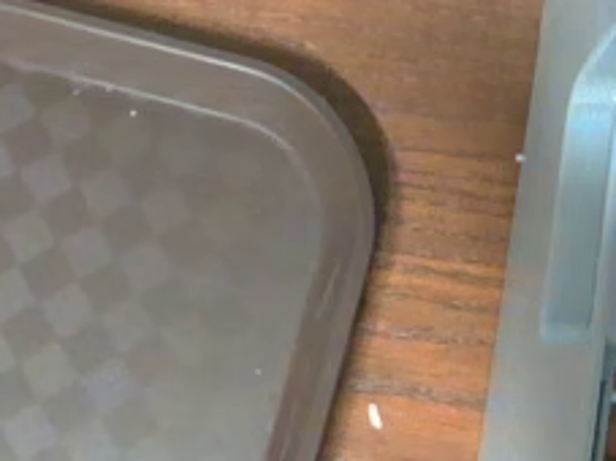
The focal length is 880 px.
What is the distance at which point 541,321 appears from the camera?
19.3 centimetres

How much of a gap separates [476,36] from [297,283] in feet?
0.303

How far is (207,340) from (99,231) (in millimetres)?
44

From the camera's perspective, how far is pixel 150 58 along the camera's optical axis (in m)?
0.267

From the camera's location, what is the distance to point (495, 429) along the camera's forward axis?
22.9 centimetres

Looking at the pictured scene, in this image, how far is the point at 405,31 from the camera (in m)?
0.270

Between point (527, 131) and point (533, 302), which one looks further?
point (527, 131)

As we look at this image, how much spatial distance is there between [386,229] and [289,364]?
4.8 centimetres

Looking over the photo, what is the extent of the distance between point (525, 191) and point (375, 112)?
0.052m

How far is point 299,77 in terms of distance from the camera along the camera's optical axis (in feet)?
0.884

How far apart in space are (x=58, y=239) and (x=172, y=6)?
78 millimetres

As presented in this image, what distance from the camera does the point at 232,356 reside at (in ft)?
0.821

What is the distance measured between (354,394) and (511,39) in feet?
0.383

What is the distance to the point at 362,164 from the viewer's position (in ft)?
0.842

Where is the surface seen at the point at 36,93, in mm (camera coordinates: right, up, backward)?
(-77, 39, -272)

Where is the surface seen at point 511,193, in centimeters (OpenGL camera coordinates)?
(6.1, 1.1, -25.6)

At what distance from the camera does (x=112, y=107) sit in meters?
0.269

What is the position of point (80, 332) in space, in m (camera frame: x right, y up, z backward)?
(-0.063, -0.029, -0.256)

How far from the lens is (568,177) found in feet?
0.638

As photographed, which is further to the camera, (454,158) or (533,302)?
(454,158)
